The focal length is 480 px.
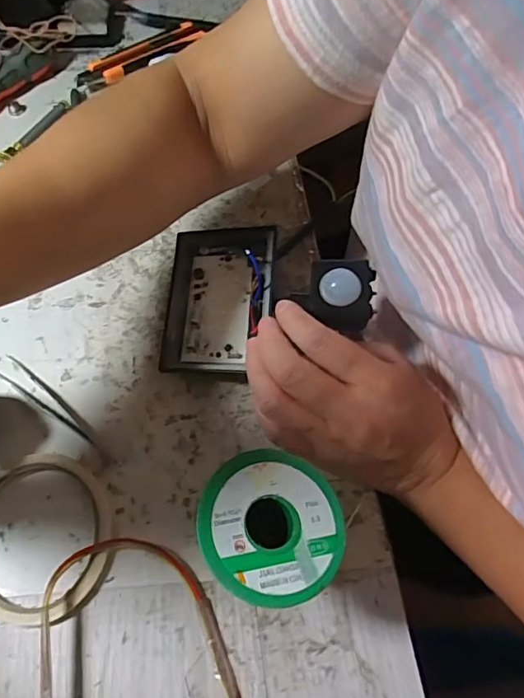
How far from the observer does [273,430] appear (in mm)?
276

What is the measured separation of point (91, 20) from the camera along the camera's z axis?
0.456 m

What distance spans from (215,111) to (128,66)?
0.843ft

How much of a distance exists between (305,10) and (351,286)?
5.81 inches

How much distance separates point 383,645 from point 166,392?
0.189m

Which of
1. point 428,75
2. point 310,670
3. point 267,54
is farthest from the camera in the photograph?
point 310,670

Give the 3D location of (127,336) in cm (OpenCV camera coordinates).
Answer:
(-10.2, -1.0, 34.2)

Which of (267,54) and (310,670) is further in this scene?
(310,670)

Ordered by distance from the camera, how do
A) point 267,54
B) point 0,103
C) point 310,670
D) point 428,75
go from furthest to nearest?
1. point 0,103
2. point 310,670
3. point 267,54
4. point 428,75

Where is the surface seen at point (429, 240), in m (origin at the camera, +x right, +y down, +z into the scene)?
(0.082, -0.057, 0.257)

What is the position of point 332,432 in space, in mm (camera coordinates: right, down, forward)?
(35, 43, 271)

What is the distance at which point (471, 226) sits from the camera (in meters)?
0.240

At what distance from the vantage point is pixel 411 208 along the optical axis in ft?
0.830

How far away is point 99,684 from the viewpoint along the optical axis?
259mm

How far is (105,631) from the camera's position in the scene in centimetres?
26.8

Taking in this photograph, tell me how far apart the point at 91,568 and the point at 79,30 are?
50.6cm

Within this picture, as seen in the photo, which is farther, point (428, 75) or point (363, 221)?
point (363, 221)

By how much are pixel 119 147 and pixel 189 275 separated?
0.134 m

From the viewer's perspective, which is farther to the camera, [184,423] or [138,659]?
[184,423]

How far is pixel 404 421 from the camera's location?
27.4 cm

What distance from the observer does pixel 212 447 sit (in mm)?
317

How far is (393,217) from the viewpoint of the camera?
0.268m
